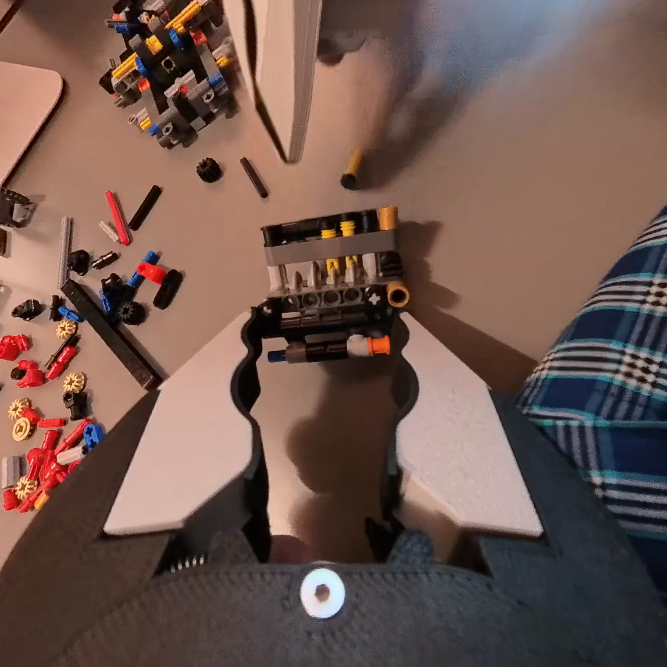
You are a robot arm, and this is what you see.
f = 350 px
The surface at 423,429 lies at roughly 3.1 inches from the camera.
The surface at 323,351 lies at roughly 5.2 inches from the camera.
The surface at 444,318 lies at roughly 5.9 inches from the camera.
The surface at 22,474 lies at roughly 7.4 inches from the camera.
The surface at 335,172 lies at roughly 7.5 inches from the camera.
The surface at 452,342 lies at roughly 5.7 inches from the camera.
